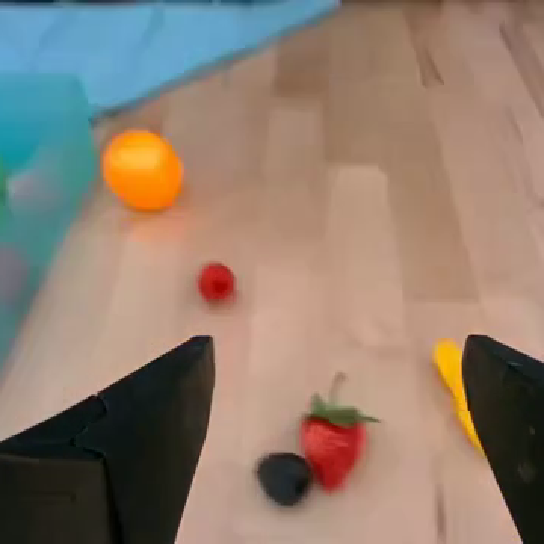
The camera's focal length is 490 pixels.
Find the dark berry in the camera frame (x right, y down, z forward) and report its coordinates in cm.
-0.2, 9.5, 23.2

